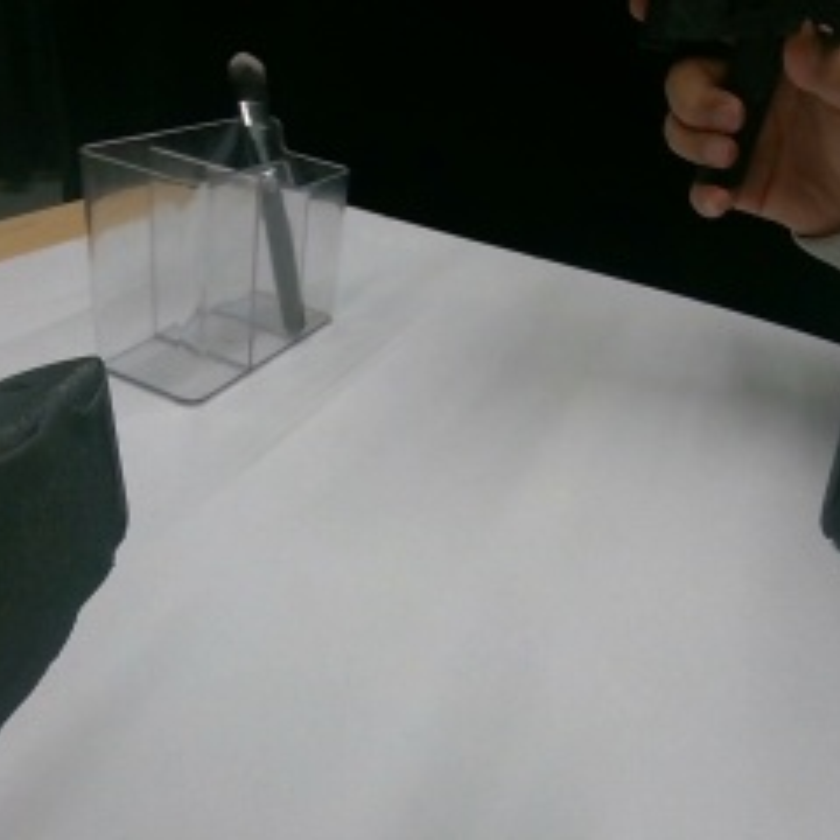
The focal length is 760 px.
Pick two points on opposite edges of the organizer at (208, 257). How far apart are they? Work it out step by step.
Actual size ≈ 11.7 cm
Edges: (147, 133), (277, 352)
Size in the image = √((277 - 147)² + (352 - 133)²) = 255 px
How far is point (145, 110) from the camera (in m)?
1.214
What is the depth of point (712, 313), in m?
0.560
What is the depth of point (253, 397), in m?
0.358
